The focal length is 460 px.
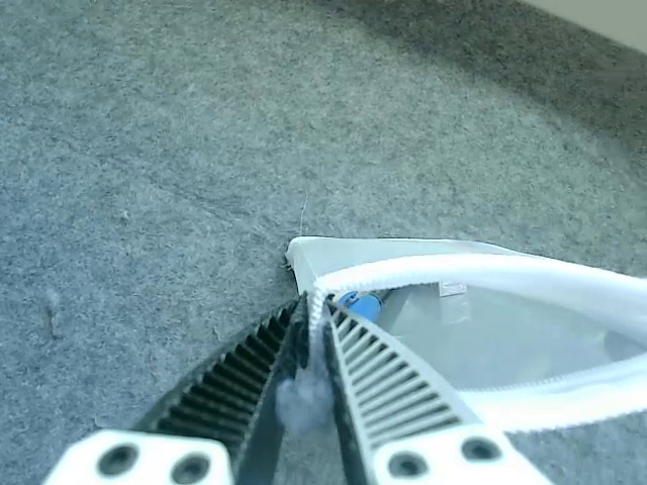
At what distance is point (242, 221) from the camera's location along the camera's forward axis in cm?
33.0

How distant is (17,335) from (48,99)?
175mm

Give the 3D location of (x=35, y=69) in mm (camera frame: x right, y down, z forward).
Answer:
(-220, -134, 347)

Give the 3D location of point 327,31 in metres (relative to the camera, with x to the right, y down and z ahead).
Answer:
(0.001, -0.184, 0.395)

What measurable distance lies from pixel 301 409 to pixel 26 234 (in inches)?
11.11

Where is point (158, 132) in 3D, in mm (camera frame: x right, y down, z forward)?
(-126, -85, 344)

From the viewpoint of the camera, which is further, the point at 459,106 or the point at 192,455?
the point at 459,106

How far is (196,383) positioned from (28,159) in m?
0.31

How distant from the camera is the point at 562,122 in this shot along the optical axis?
1.300ft

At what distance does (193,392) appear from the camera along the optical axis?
0.09 meters

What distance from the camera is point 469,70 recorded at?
1.320 feet

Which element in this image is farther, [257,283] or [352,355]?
[257,283]

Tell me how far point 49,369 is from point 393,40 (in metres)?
0.36

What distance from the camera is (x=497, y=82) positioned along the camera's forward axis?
1.318 feet

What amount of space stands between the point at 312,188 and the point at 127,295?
0.15 meters

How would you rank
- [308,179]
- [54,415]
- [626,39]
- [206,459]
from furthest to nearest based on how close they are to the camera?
[626,39] → [308,179] → [54,415] → [206,459]

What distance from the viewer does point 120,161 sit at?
333 millimetres

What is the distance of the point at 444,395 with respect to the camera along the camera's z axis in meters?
0.09

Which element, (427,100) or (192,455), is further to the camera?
(427,100)

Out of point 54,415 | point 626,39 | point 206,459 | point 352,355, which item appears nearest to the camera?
point 206,459

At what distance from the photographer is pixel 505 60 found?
0.41 m

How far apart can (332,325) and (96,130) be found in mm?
291

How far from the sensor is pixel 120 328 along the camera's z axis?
0.970 feet
